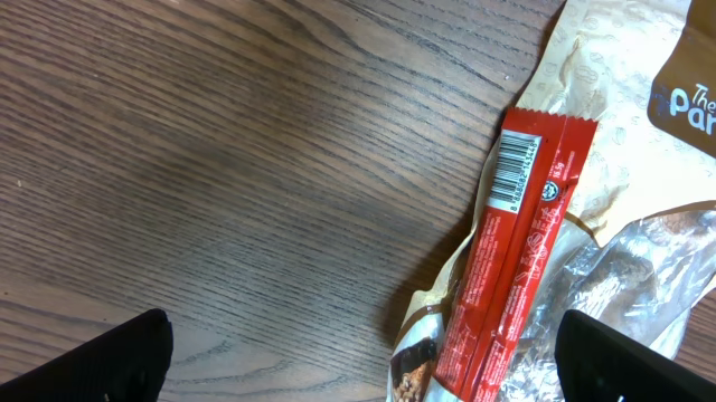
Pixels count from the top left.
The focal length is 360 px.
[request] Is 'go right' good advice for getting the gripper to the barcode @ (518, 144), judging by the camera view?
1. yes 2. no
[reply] 1
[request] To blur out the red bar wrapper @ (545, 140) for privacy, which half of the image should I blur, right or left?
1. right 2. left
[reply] 1
